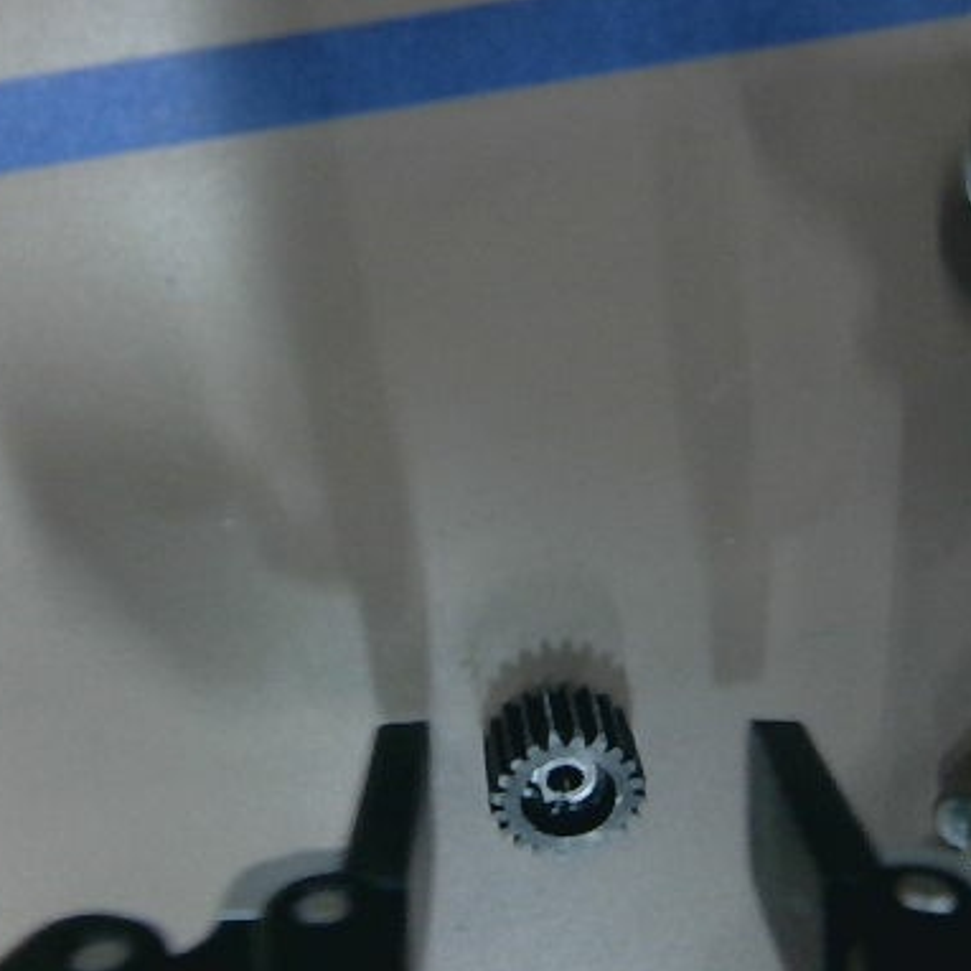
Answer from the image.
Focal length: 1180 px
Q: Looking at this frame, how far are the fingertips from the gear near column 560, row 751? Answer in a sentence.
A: The distance separating the gear near column 560, row 751 from the fingertips is 0.7 centimetres.
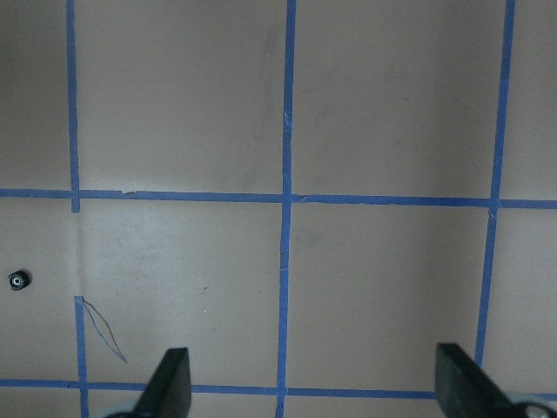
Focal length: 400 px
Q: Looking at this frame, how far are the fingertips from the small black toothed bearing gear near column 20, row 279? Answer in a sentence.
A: The distance separating the small black toothed bearing gear near column 20, row 279 from the fingertips is 44.9 centimetres.
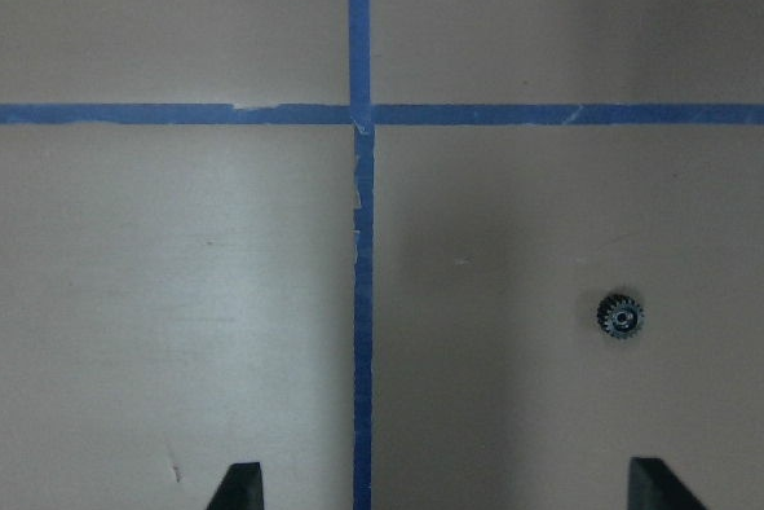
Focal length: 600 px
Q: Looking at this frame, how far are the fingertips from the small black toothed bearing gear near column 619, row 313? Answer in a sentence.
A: The distance separating the small black toothed bearing gear near column 619, row 313 from the fingertips is 18.4 centimetres.
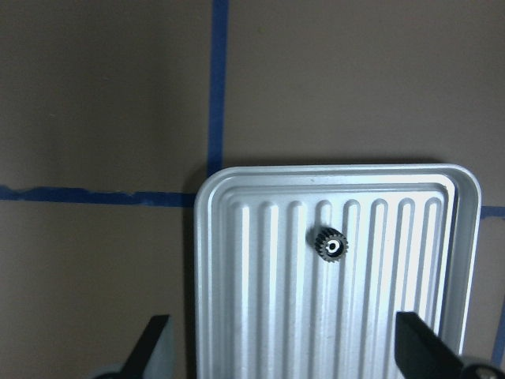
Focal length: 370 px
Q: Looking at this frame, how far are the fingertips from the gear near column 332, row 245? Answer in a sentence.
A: The distance separating the gear near column 332, row 245 from the fingertips is 11.5 centimetres.
